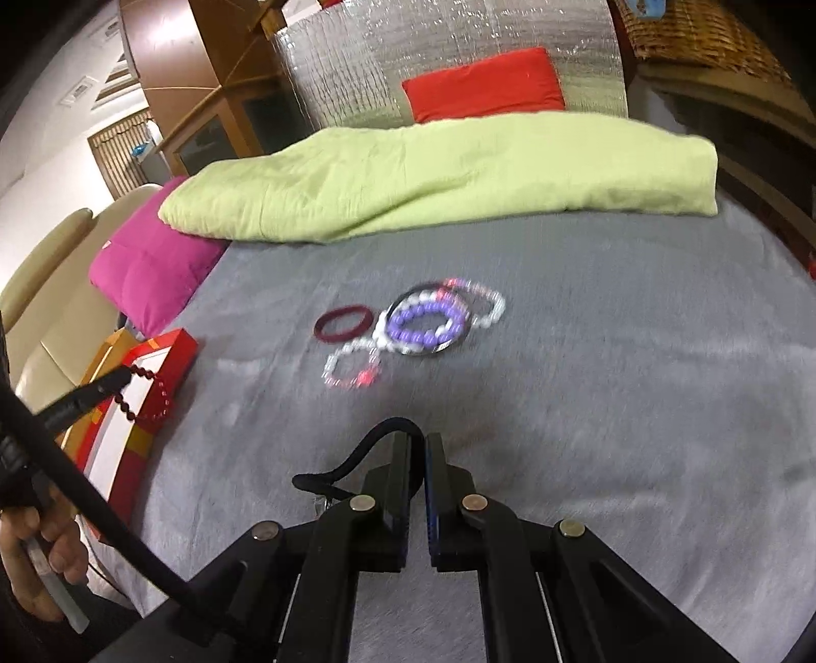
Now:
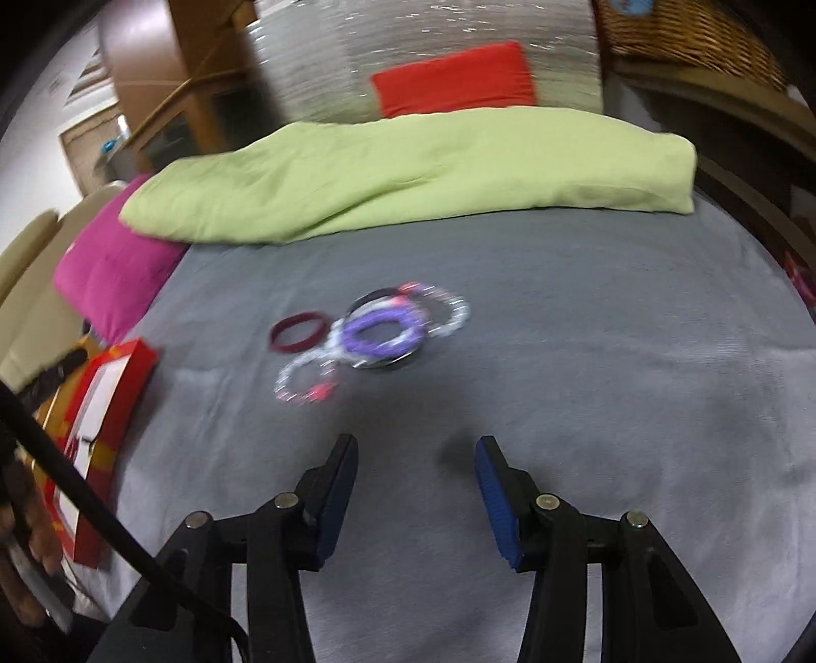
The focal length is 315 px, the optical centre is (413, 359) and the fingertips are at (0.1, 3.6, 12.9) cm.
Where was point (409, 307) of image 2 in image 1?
[451, 300]
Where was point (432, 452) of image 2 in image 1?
[473, 434]
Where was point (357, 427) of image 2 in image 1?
[401, 410]
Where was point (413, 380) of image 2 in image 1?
[455, 367]
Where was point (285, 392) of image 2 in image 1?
[330, 378]
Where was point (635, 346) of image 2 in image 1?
[662, 341]
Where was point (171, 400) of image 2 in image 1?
[211, 388]
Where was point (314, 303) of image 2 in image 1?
[358, 296]
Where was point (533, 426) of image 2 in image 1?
[567, 411]
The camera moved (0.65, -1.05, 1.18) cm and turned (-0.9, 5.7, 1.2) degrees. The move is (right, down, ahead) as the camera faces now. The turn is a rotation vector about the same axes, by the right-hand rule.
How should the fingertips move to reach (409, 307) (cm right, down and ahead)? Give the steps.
Match in image 1: (451, 300)
Lens distortion: too large to triangulate
Estimated depth ≈ 21.5 cm
Right of the camera = (x - centre x) * depth / focal length = (409 - 413) * 21.5 / 315 = -0.3 cm
Down from the camera = (y - centre y) * depth / focal length = (307 - 359) * 21.5 / 315 = -3.5 cm
Offset = (right, down, depth) - fingertips = (-0.3, -3.5, 21.5) - (0.1, 3.6, 12.9) = (-0.4, -7.1, 8.6) cm
Would the fingertips close on that exact spot? no
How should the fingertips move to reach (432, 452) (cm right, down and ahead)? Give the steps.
Match in image 1: (473, 434)
Lens distortion: small
Without the rotation = (473, 434) rotated by (0.9, -5.7, -1.2) degrees = (442, 427)
Disparity in y = 427 - 452 = -25 px
Pixels from centre = 427 - 359 = 68 px
Depth = (focal length * move down - pixels from centre * move ahead) / disparity = (315 * (-1.05) - 68 * 1.18) / (-25) = (-330.75 - 80.24) / (-25) = -410.99 / (-25) = 16.4 cm
Right of the camera ≈ 1.0 cm
Down from the camera ≈ 5.0 cm
Offset = (right, down, depth) - fingertips = (1.0, 5.0, 16.4) - (0.1, 3.6, 12.9) = (0.9, 1.4, 3.5) cm
Would the fingertips close on that exact spot? no
